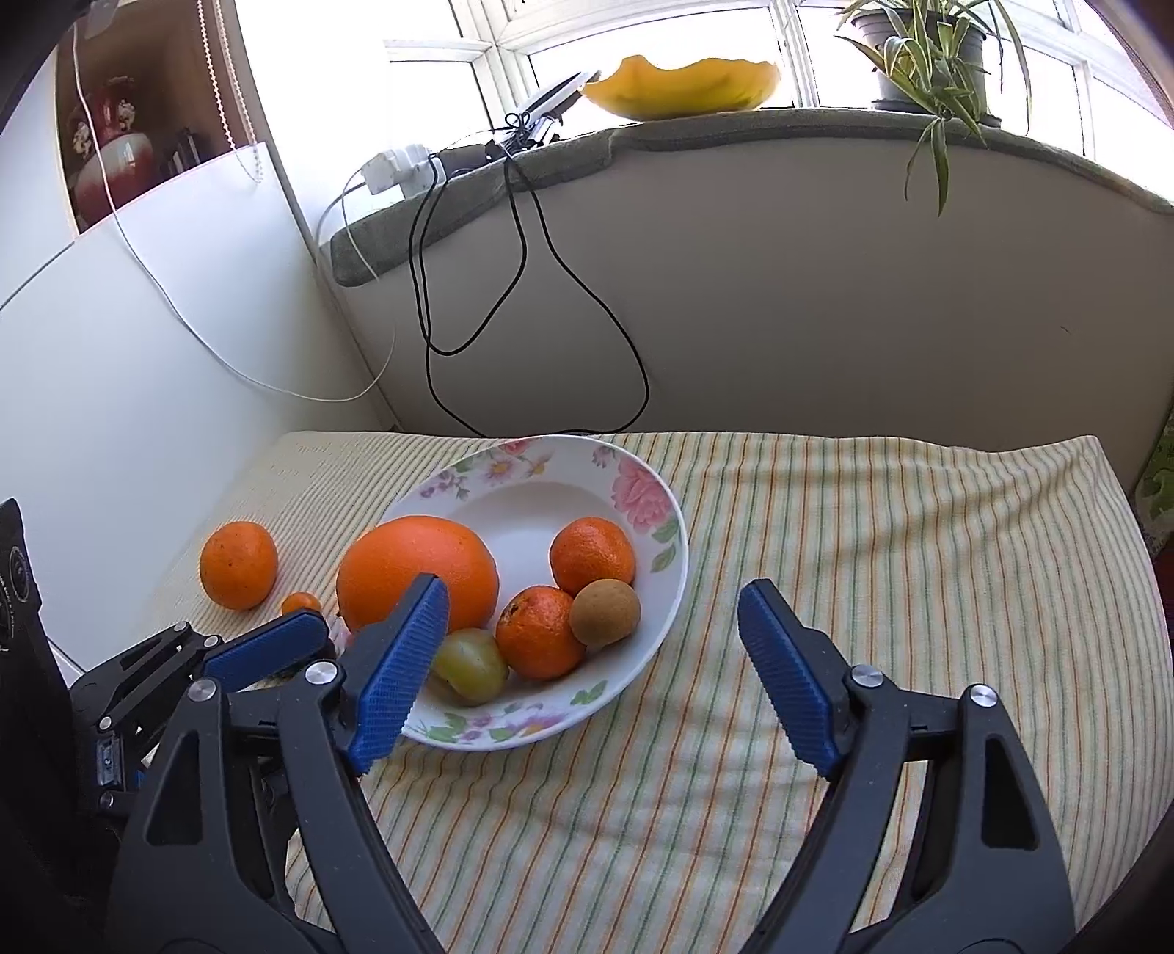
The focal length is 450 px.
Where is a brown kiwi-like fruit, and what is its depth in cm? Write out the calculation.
Pixel: (605, 610)
Edge pixels: (570, 626), (637, 597)
Apparent size = √((637 − 570)² + (626 − 597)²) = 73 px
True size ≈ 2.7 cm
Distance = focal length × true size / apparent size = 450 × 2.7 / 73 = 16.6 cm
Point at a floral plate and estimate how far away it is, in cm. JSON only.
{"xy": [515, 492], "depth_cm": 26.1}
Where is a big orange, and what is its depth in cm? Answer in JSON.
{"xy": [381, 564], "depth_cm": 16.9}
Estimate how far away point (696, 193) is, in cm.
33.2
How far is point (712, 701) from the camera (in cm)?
15.8
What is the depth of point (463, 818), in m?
0.138
